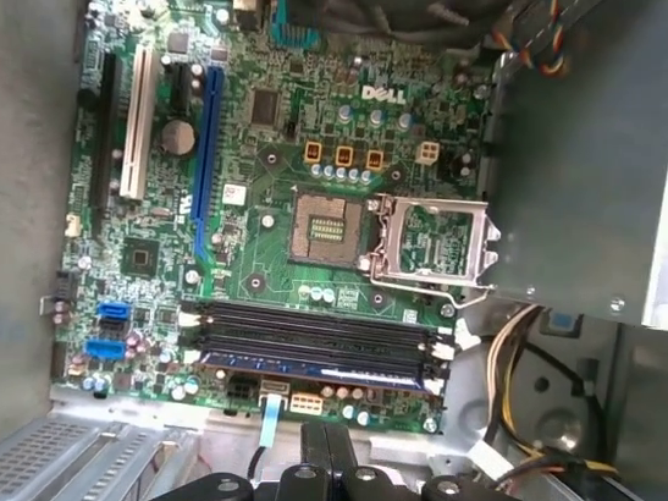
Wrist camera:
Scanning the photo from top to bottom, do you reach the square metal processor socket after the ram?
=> no
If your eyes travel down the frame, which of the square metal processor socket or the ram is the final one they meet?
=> the ram
